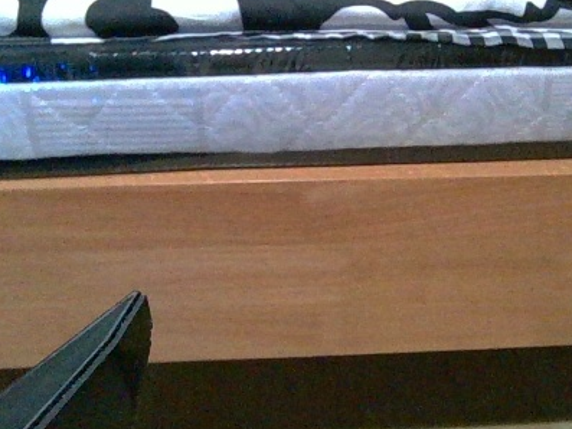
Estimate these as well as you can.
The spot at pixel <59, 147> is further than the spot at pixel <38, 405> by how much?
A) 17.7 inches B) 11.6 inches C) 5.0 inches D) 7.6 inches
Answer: B)
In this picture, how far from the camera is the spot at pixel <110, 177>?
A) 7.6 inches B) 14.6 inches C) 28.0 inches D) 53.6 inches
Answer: B)
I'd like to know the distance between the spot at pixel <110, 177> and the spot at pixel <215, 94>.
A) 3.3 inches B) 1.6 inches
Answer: A)
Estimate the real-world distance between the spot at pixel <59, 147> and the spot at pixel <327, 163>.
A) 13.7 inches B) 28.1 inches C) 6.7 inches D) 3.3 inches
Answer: C)
